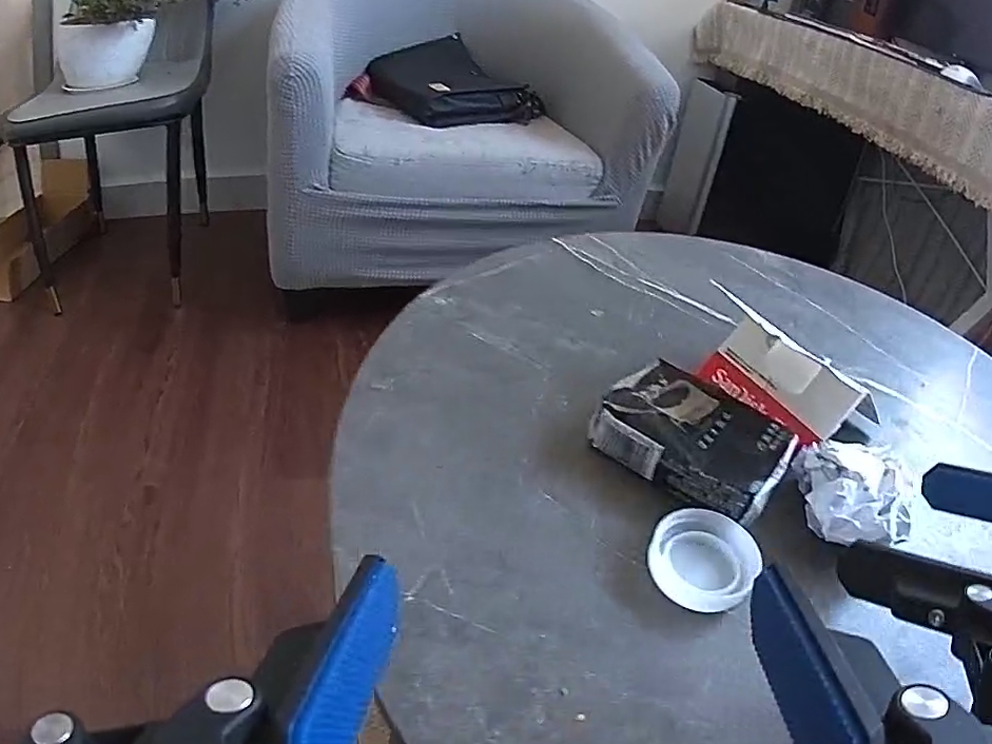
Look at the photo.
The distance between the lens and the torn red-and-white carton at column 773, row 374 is 303 millimeters.
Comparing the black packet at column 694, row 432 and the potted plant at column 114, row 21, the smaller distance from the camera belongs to the black packet.
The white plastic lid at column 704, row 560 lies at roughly 232 millimeters from the camera.
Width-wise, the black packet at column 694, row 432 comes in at 77 millimeters.
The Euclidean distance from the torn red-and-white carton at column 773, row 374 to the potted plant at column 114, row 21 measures 1253 millimeters.
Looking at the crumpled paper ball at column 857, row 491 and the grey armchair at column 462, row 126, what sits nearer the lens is the crumpled paper ball.
